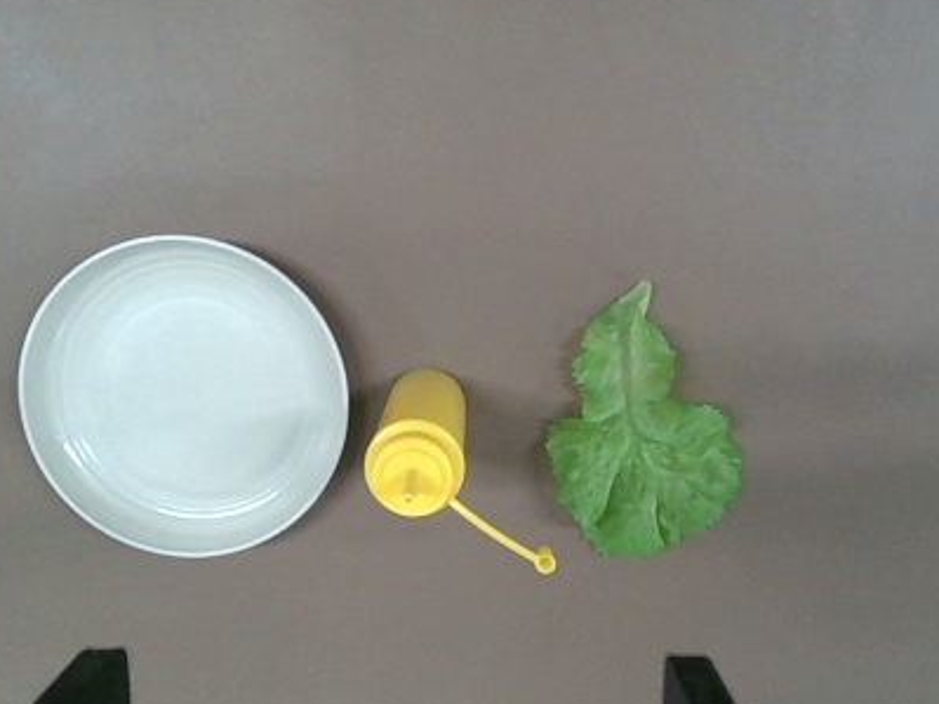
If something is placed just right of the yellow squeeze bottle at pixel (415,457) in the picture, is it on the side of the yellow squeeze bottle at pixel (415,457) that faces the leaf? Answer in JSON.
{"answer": "yes"}
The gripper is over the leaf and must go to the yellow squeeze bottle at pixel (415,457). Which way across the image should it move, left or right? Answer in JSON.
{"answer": "left"}
